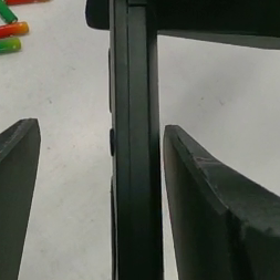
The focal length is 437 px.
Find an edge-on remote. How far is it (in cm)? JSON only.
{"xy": [135, 178], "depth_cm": 10.6}
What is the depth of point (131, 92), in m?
0.109
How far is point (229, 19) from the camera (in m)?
0.144
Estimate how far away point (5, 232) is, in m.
0.110
